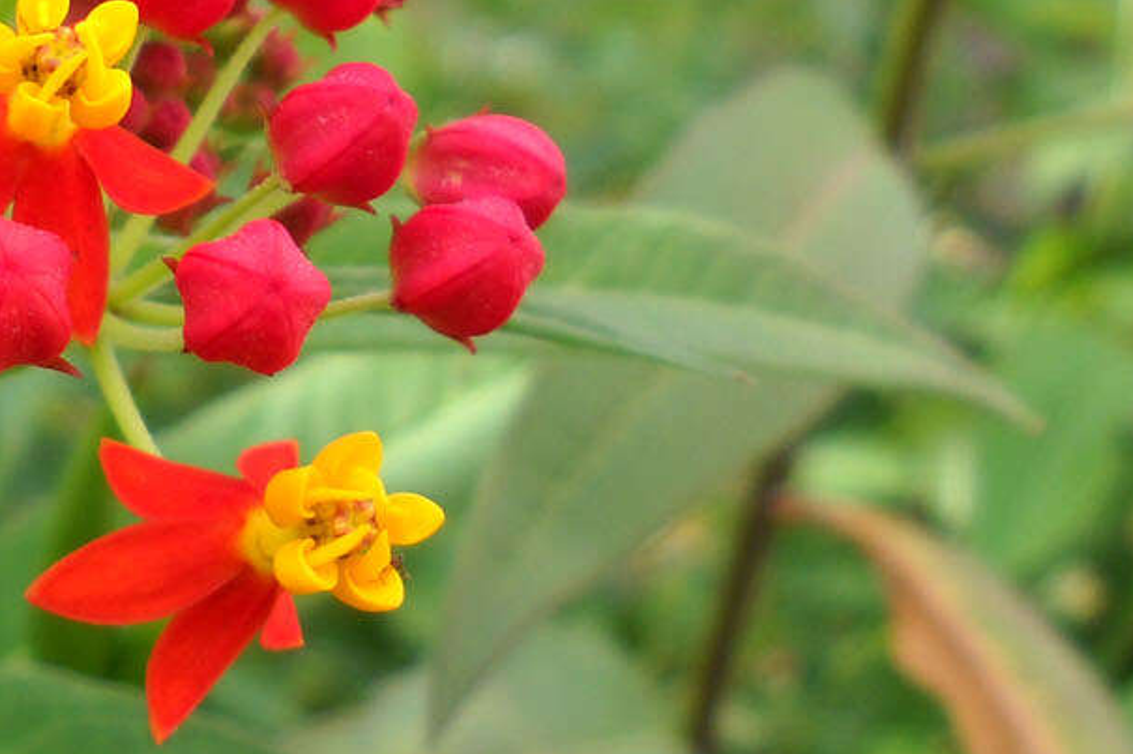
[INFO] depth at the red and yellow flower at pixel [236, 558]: 12 cm
